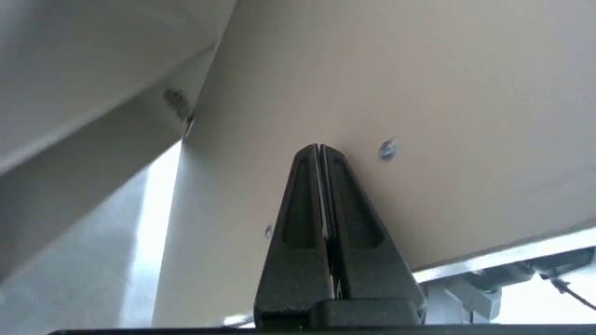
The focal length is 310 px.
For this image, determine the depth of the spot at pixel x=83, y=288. 23.0 inches
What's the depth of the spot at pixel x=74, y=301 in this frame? 22.4 inches
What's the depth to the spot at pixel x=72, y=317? 22.1 inches
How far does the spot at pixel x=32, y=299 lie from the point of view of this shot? 21.3 inches
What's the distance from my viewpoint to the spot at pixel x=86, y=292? 23.0 inches
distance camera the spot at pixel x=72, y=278 22.9 inches
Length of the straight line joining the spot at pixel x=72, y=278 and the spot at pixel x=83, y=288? 1.1 inches
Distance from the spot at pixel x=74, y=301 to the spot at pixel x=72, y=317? 1.1 inches
